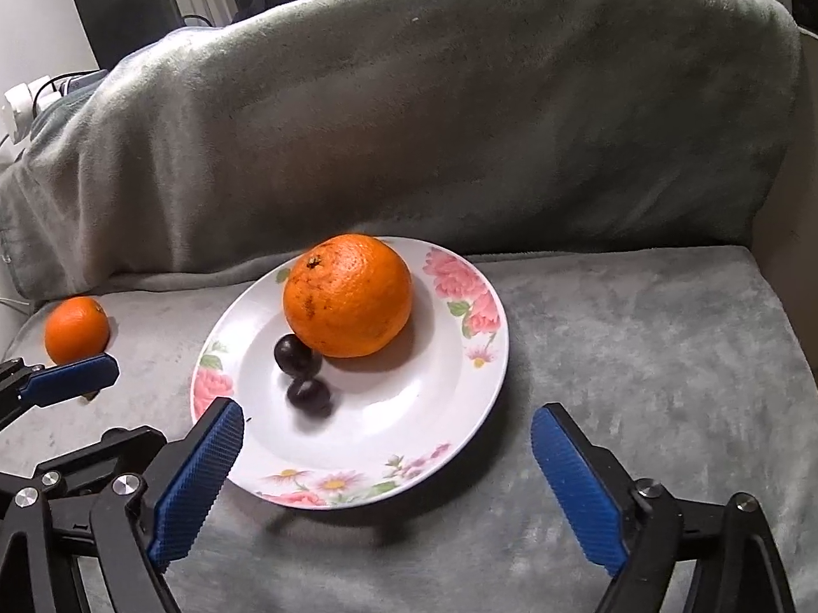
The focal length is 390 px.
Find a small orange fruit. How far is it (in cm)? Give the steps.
Pixel: (348, 294)
Endpoints: (303, 341), (393, 250)
Size in the image = √((393 - 303)² + (341 - 250)²) = 128 px
Real size ≈ 6.8 cm
Depth = focal length × real size / size in the image = 390 × 6.8 / 128 = 20.7 cm
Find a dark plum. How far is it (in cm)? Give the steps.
Pixel: (291, 353)
Endpoints: (276, 344), (316, 374)
Size in the image = √((316 - 276)² + (374 - 344)²) = 50 px
Real size ≈ 2.9 cm
Depth = focal length × real size / size in the image = 390 × 2.9 / 50 = 22.6 cm
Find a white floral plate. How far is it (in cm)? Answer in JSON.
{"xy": [412, 402], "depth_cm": 19.7}
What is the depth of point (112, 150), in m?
0.246
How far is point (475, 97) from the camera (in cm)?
19.8
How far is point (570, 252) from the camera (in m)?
0.257
